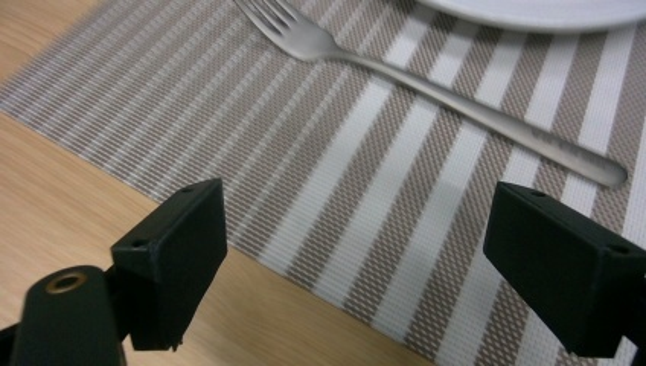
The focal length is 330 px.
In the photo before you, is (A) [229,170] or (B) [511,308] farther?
(A) [229,170]

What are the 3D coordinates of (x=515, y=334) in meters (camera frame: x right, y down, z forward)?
(0.066, 0.052, 0.112)

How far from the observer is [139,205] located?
0.133 metres

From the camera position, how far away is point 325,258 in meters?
0.124

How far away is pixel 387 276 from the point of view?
4.75 inches

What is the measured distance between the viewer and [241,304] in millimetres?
118

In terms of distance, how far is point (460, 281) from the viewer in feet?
0.392

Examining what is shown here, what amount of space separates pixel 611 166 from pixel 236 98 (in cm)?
16.3

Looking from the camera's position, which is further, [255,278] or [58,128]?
[58,128]

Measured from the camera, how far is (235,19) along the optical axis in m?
0.174

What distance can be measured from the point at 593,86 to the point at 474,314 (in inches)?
4.85

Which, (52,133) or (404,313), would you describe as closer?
(404,313)

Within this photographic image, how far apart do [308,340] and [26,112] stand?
163 mm

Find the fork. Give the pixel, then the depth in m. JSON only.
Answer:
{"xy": [427, 84], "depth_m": 0.150}

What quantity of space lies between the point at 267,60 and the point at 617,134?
0.531 feet

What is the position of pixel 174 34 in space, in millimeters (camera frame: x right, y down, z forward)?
(-76, -76, 170)

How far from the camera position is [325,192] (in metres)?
0.134

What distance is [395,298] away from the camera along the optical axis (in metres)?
0.118
